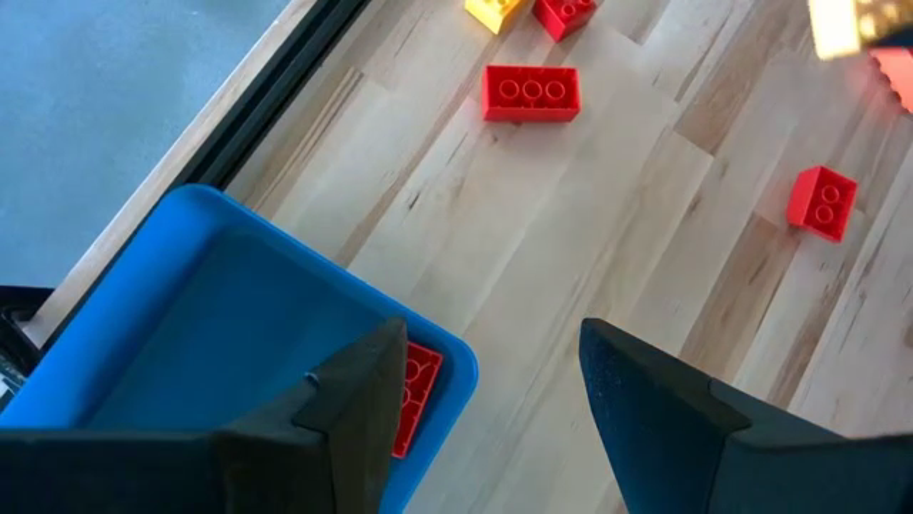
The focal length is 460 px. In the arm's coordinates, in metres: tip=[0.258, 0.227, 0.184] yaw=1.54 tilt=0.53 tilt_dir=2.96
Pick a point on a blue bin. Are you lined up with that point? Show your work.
Blue bin: pixel (220, 309)
Where the gripper would land: (458, 342)
Gap right in the picture ≈ -0.148 m
Gap up in the picture ≈ 0.020 m
Picture right, in the arm's axes = (cos(yaw), sin(yaw)) = (cos(1.54), sin(1.54)) = (0.031, 1.000)
Picture up, in the arm's axes = (-sin(yaw), cos(yaw)) = (-1.000, 0.031)
Move = gap right × picture right + gap up × picture up = -0.148 × (0.031, 1.000) + 0.020 × (-1.000, 0.031) = (-0.025, -0.147) m
New position = tip + move = (0.258, 0.227) + (-0.025, -0.147) = (0.233, 0.080) m
Distance to move = √((-0.025)² + (-0.147)²) = 0.149 m
Lined up (within 0.02 m)? 0.149 ≥ 0.02, so no
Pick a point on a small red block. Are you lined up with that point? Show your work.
Small red block: pixel (822, 199)
Where the gripper would land: (458, 342)
Gap right in the picture ≈ 0.264 m
Gap up in the picture ≈ 0.100 m
Picture right, in the arm's axes = (cos(yaw), sin(yaw)) = (cos(1.54), sin(1.54)) = (0.031, 1.000)
Picture up, in the arm's axes = (-sin(yaw), cos(yaw)) = (-1.000, 0.031)
Move = gap right × picture right + gap up × picture up = 0.264 × (0.031, 1.000) + 0.100 × (-1.000, 0.031) = (-0.092, 0.267) m
New position = tip + move = (0.258, 0.227) + (-0.092, 0.267) = (0.166, 0.494) m
Distance to move = √((-0.092)² + 0.267²) = 0.282 m
Lined up (within 0.02 m)? 0.282 ≥ 0.02, so no
